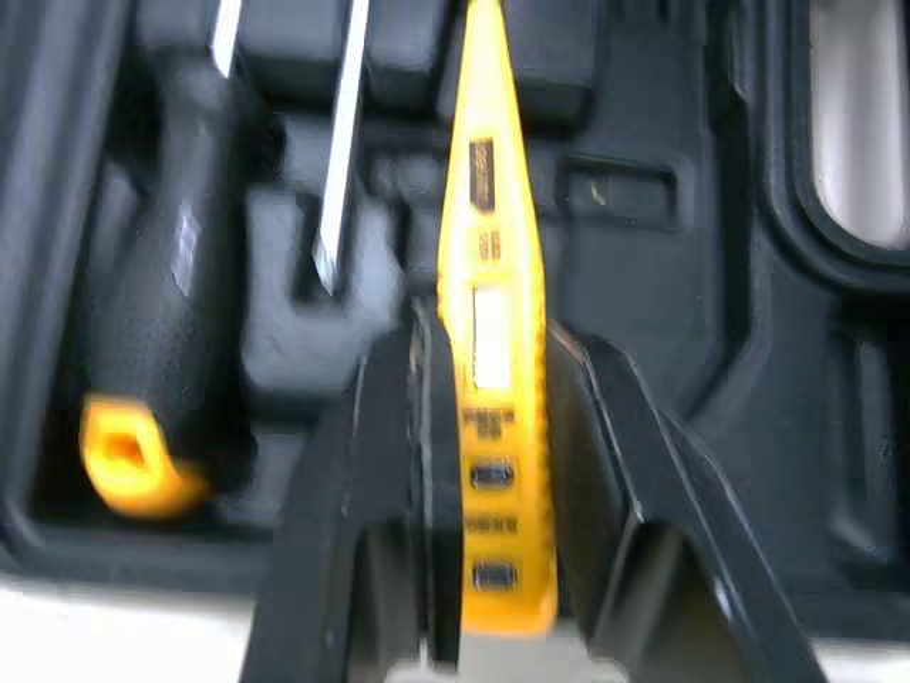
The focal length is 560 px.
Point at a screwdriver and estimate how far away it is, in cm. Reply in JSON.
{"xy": [162, 369], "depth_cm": 8.6}
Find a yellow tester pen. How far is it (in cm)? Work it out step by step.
Location: (491, 263)
Endpoints: (442, 320), (544, 315)
Size in pixels = sqrt((544 - 442)^2 + (320 - 315)^2) = 102 px
True size: about 1.6 cm
Depth = focal length * true size / size in pixels = 560 * 1.6 / 102 = 8.8 cm
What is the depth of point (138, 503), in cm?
8.7
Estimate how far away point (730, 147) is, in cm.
12.0
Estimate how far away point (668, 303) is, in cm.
11.6
